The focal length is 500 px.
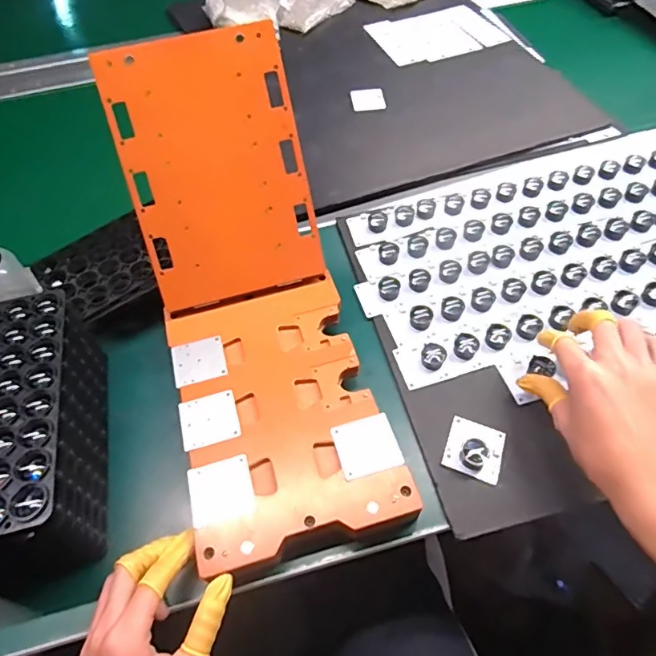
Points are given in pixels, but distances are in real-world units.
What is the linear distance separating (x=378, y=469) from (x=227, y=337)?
18.3cm

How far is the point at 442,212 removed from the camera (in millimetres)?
591

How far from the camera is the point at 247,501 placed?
0.395 m

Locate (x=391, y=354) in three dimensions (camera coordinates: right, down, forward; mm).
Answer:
(61, 25, 493)

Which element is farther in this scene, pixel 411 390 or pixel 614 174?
pixel 614 174

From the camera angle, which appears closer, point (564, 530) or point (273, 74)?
point (273, 74)

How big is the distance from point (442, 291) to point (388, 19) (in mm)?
561

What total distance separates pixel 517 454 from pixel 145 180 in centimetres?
40.2

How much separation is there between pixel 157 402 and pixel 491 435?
304 millimetres

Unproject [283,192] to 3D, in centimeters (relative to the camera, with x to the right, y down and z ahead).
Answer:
(-4.2, -12.8, 46.6)

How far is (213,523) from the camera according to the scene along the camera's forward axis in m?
0.383

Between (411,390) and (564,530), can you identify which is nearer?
(411,390)

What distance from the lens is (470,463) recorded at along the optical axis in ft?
1.409

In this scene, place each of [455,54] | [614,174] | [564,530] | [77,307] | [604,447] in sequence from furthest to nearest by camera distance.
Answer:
[564,530], [455,54], [614,174], [77,307], [604,447]

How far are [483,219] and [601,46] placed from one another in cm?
47.1

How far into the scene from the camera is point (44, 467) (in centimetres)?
33.7

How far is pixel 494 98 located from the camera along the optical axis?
72.9 cm

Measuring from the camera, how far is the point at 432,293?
530 millimetres

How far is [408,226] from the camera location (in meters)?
0.579

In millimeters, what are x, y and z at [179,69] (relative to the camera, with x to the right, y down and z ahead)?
(-130, -225, 421)

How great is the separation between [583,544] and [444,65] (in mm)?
795

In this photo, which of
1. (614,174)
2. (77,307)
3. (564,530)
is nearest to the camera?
(77,307)

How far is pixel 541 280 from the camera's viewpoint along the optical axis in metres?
0.517
